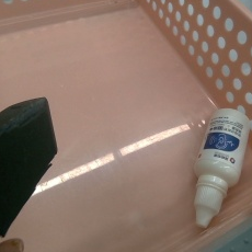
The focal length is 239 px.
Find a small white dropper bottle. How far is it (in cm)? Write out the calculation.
Location: (219, 153)
Edges: (199, 225), (237, 110)
Size in the image = √((237 − 199)² + (225 − 110)²) = 121 px
Real size ≈ 8.2 cm
Distance = focal length × real size / size in the image = 239 × 8.2 / 121 = 16.2 cm
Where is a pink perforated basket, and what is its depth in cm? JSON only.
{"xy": [236, 55], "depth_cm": 17.1}
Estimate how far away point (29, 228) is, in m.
0.15
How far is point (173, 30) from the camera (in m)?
0.23
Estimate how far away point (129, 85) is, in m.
0.21
